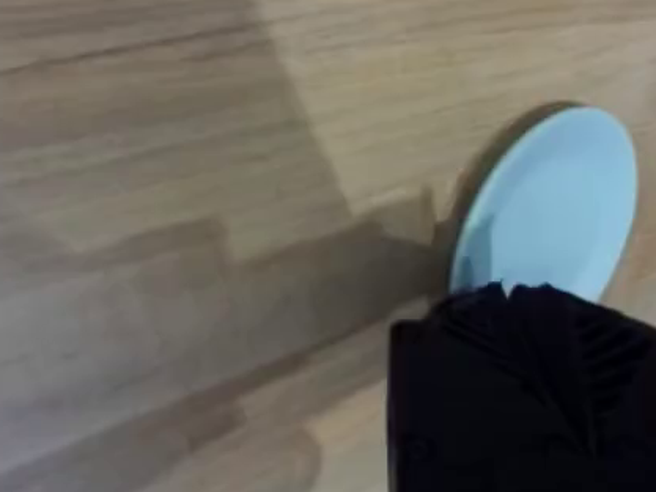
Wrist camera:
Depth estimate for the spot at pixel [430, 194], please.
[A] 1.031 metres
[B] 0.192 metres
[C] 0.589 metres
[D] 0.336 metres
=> B
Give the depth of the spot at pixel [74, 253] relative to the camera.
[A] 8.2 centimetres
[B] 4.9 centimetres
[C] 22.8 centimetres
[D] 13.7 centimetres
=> D
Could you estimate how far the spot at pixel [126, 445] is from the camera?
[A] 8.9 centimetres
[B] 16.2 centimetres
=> B
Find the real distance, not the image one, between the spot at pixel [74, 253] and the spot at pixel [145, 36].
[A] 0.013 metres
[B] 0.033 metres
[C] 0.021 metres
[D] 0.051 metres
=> D
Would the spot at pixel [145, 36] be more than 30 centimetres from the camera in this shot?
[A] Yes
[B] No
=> B
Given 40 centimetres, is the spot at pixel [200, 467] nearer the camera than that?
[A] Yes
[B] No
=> A
